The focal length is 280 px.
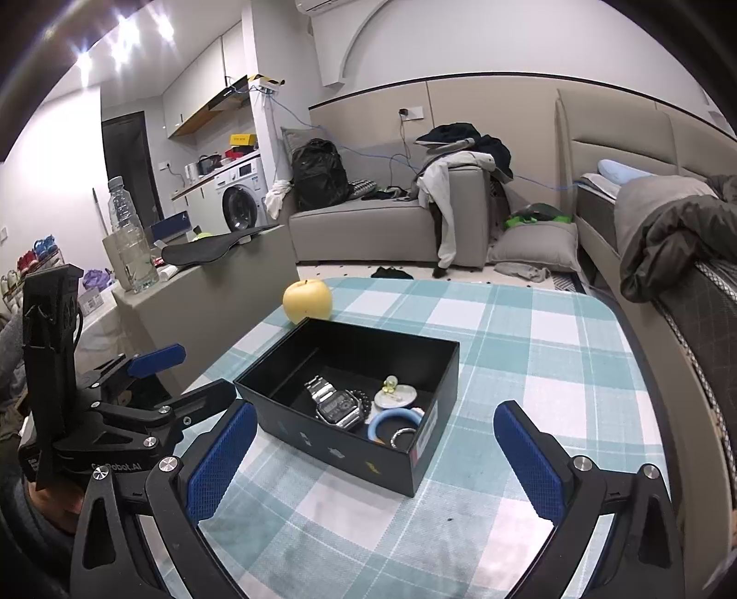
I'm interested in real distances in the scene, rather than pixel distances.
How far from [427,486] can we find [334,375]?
17.4 cm

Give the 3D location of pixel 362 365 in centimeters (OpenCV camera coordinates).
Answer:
(-1.6, 5.1, 30.9)

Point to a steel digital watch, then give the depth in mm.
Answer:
(333, 403), 261 mm

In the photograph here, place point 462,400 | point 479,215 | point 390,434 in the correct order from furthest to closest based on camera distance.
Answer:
point 479,215 → point 462,400 → point 390,434

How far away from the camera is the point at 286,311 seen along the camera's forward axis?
1.337 ft

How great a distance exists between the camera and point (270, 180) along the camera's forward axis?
1791 mm

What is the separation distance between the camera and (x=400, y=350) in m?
0.270

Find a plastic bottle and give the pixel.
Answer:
[131, 240]

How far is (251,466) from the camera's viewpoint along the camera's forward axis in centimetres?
22.9

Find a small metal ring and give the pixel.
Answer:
(402, 437)

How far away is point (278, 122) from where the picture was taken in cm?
159.7

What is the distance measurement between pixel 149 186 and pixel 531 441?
375.1 cm

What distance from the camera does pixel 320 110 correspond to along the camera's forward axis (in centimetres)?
179.4

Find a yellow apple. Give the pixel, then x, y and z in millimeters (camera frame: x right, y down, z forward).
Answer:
[307, 302], at (-97, -24, 392)

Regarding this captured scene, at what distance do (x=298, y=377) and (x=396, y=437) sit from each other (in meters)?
0.130

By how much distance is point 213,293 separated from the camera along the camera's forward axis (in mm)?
434

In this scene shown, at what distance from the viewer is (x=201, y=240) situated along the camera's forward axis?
19.82 inches

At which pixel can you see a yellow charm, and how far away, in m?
(390, 382), 0.286 m

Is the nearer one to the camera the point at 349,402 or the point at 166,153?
the point at 349,402

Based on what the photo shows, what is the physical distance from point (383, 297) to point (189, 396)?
383 mm

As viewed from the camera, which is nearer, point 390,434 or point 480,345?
point 390,434

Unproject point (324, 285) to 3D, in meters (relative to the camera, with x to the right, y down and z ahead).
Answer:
(-0.078, -0.050, 0.411)

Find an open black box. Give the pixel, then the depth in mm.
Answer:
(332,449), 201 mm
